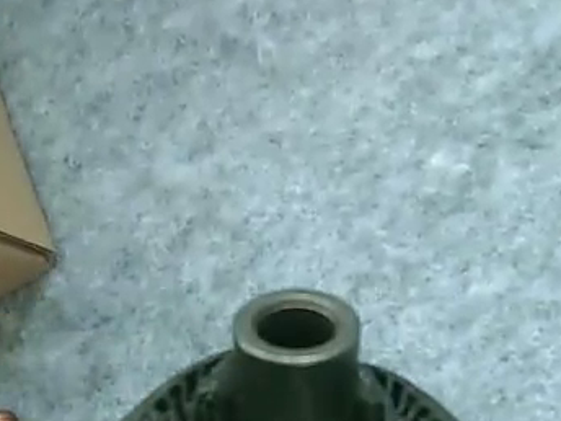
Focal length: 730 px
Input: Tell me how far into the scene the upright black sleeve @ <295, 415> sits, measured from the camera.
Output: Estimated at 4.1 in.
Input: Tell me how far into the scene the spot at <255, 271> sits, measured from the camera.
Output: Estimated at 6.8 in.
Input: Tell me how far into the scene the spot at <434, 224> sits, measured from the camera.
Output: Estimated at 6.3 in.
Input: Tell me how far into the scene the spot at <542, 332> sits, measured from the camera.
Output: Estimated at 5.7 in.
Input: Tell me how far into the scene the spot at <349, 49> sits, measured from the camera.
Output: Estimated at 7.1 in.
Input: Tell me how far into the scene the spot at <39, 234> sits, measured from the camera.
Output: Estimated at 7.8 in.
Input: Which of the spot at <529, 70> and the spot at <66, 377> is the camera farther from?
Output: That would be the spot at <66, 377>.
